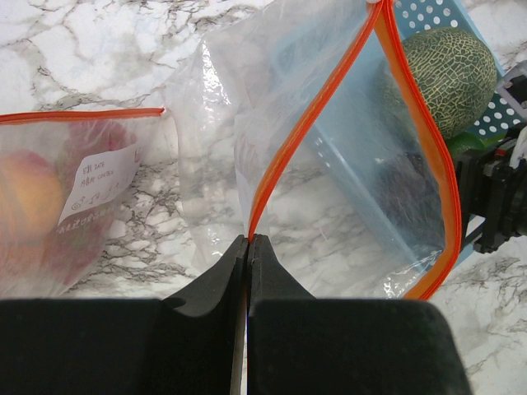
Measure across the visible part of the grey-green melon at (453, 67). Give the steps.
True size ≈ 10.1 cm
Opposite edges: (435, 29), (478, 119)
Size in pixels = √((478 - 435)² + (119 - 29)²) = 100 px
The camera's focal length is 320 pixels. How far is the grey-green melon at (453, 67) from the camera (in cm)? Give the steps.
Distance = focal length · true size / size in pixels = 320 · 10.1 / 100 = 32.3 cm
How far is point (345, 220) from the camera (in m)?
0.41
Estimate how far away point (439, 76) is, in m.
0.30
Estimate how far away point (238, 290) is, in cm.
8.4
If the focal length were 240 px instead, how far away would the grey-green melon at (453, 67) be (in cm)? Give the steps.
Distance = focal length · true size / size in pixels = 240 · 10.1 / 100 = 24.2 cm
